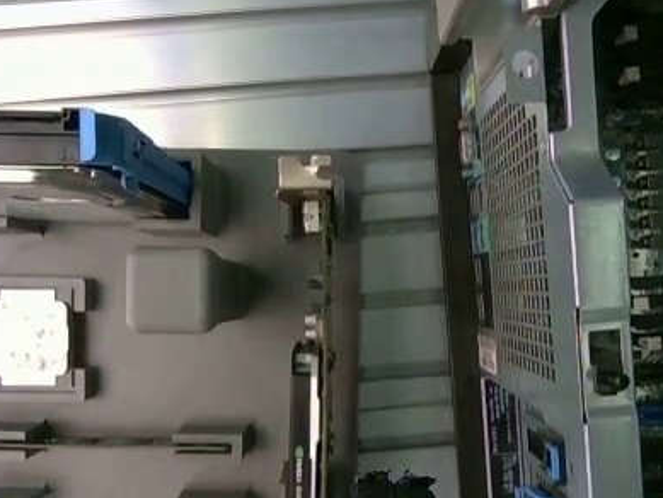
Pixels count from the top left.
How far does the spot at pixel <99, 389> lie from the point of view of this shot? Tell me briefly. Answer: It's 0.36m away.
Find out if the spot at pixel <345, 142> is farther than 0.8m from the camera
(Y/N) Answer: N
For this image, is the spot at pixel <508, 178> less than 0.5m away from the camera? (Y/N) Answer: Y
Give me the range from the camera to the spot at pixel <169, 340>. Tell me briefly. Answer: Somewhere near 0.36m.
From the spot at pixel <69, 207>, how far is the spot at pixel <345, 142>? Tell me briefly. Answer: Roughly 0.15m in a straight line.
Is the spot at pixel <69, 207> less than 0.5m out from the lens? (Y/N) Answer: Y
